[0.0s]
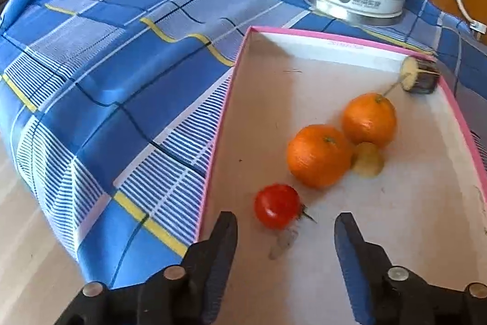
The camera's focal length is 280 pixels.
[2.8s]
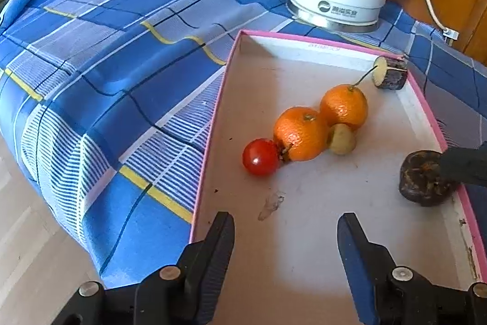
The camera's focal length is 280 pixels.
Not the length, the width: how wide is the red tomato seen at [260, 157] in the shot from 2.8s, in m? 0.026
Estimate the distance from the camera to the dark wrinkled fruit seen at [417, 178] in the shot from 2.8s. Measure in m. 0.188
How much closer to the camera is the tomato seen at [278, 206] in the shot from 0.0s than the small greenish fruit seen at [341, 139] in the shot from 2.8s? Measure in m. 0.059
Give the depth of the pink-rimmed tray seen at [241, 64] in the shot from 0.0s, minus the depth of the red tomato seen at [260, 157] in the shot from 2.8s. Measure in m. 0.036
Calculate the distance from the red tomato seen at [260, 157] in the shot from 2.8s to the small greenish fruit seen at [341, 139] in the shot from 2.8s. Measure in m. 0.065
